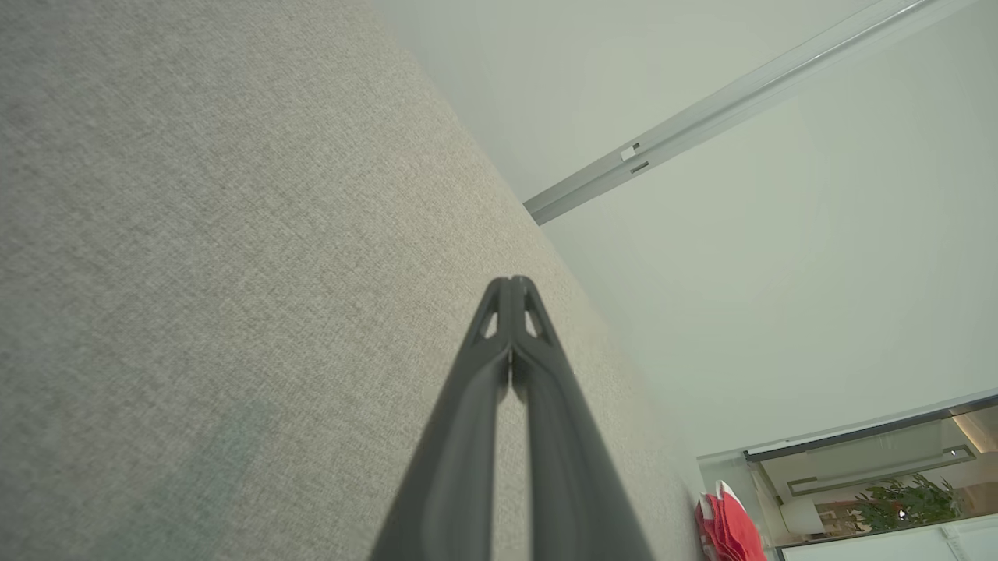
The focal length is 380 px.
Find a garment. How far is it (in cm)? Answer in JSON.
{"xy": [728, 529], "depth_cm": 43.3}
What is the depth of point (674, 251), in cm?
79.5
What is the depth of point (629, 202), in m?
0.752
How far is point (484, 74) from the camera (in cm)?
65.1
